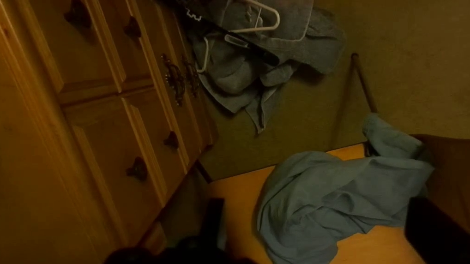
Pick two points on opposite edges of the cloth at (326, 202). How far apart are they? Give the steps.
Actual size ≈ 34.5 cm
Edges: (263, 242), (422, 144)
Size in pixels = √((422 - 263)² + (242 - 144)²) = 187 px
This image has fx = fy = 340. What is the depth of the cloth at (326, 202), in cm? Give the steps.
Distance from the camera = focal length × actual size / size in pixels = 340 × 34.5 / 187 = 62.7 cm
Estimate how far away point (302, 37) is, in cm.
83.2
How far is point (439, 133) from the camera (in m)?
1.041
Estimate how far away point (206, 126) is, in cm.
88.3
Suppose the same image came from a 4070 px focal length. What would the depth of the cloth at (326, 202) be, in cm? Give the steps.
Distance from the camera = focal length × actual size / size in pixels = 4070 × 34.5 / 187 = 750.9 cm
